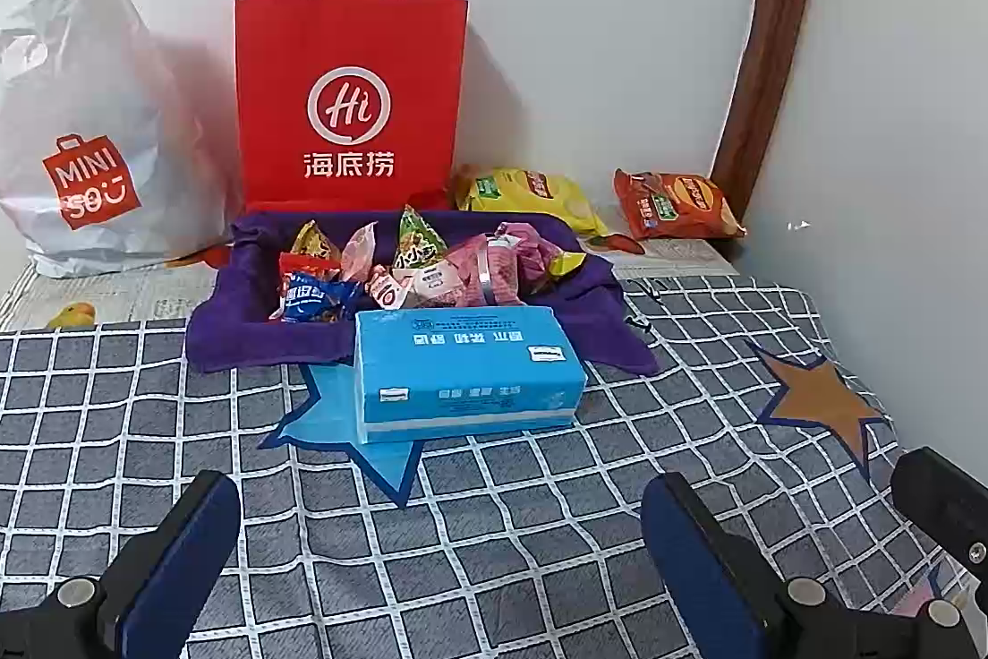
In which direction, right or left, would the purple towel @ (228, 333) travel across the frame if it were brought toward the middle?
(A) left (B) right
B
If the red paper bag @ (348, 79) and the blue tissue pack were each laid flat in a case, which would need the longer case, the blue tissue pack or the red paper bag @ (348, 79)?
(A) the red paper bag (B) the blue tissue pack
A
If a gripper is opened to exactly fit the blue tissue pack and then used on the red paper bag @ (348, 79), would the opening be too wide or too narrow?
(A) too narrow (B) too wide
A
